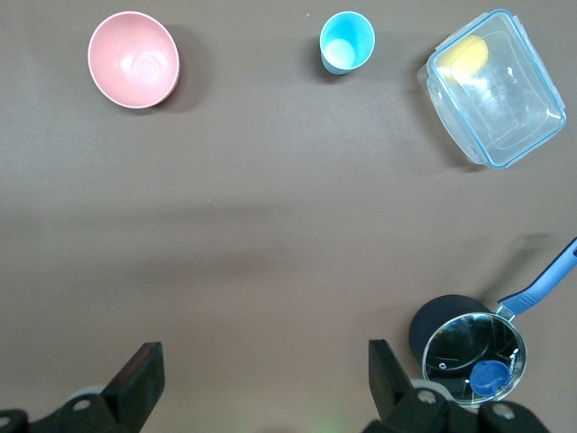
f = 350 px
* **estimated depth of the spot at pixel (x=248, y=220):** 61 centimeters.
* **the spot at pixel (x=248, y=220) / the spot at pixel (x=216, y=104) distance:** 20 centimeters.
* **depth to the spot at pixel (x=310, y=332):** 65 centimeters.
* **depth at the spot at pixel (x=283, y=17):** 55 centimeters.
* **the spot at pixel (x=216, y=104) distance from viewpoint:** 58 centimeters.
